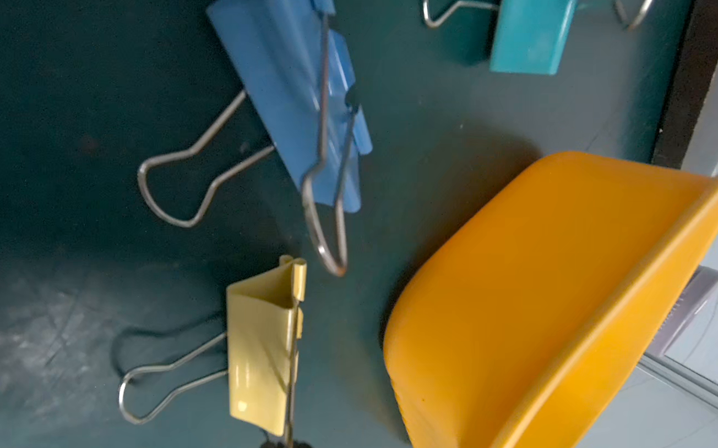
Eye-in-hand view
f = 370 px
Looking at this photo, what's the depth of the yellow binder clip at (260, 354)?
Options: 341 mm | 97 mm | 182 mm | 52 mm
97 mm
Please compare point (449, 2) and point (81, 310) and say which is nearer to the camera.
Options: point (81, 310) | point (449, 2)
point (81, 310)
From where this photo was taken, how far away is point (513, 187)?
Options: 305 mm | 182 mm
182 mm
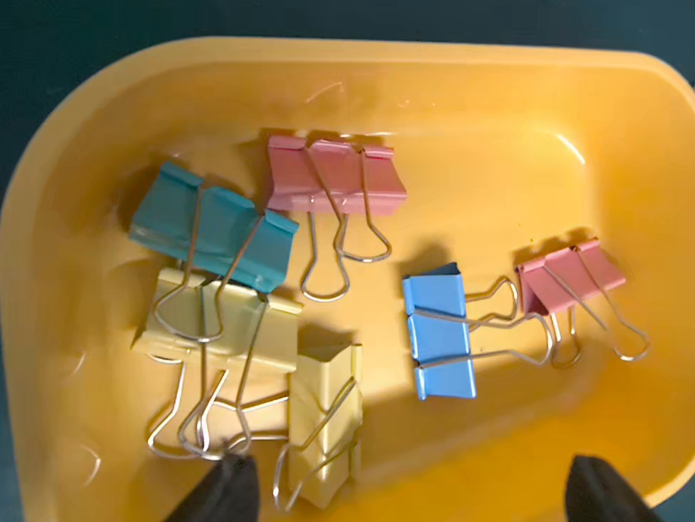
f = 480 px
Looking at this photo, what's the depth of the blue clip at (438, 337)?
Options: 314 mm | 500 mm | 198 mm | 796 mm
198 mm
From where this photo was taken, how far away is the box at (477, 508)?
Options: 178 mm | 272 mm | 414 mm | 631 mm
178 mm
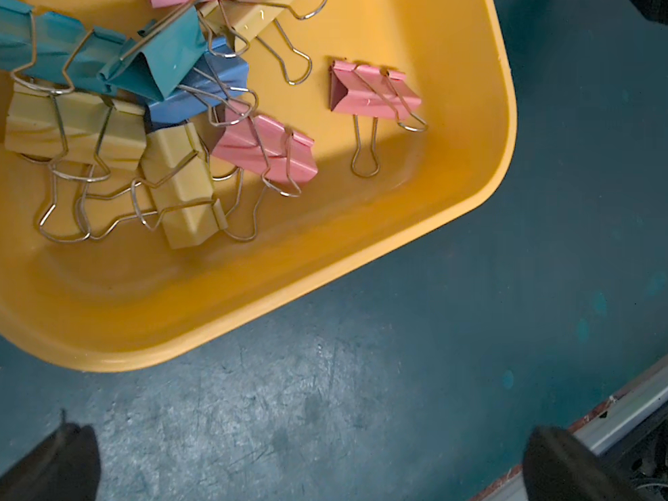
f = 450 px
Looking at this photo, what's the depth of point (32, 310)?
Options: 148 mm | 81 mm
148 mm
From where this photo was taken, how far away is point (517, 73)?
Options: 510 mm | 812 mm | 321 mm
321 mm
